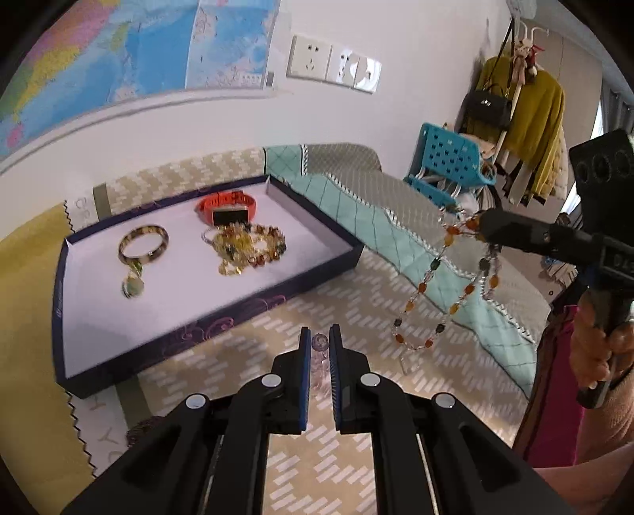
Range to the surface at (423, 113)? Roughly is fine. About 64 centimeters.
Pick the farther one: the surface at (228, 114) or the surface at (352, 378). The surface at (228, 114).
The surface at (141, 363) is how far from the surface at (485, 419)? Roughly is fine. About 28 centimeters.
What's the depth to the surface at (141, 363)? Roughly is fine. About 13 centimeters.
